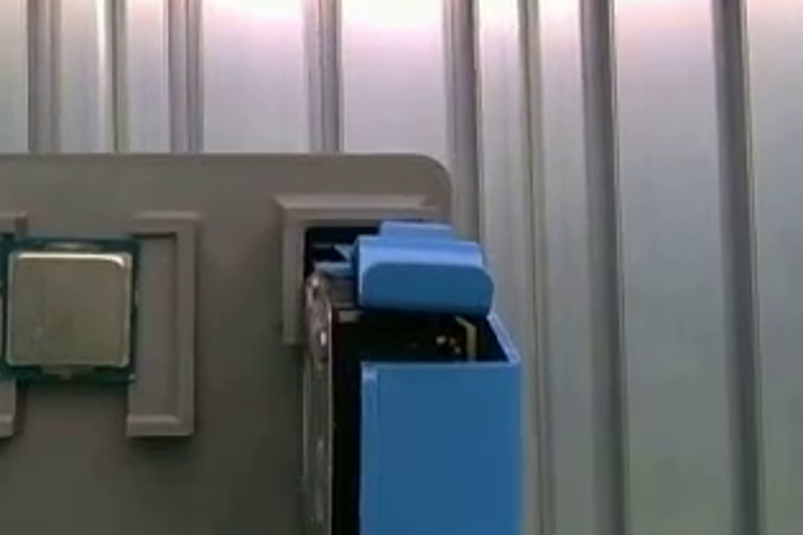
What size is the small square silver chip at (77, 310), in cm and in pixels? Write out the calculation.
Actual size ≈ 3.3 cm
Opposite edges: (6, 310), (133, 310)
Apparent size = 133 - 6 = 127 px
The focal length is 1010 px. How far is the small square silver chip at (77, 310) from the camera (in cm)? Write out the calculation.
Distance = focal length · actual size / apparent size = 1010 · 3.3 / 127 = 26.2 cm
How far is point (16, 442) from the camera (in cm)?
27.2
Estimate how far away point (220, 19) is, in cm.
28.8
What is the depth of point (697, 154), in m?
0.294
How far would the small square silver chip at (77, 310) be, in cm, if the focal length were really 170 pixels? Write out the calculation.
Distance = focal length · actual size / apparent size = 170 · 3.3 / 127 = 4.4 cm
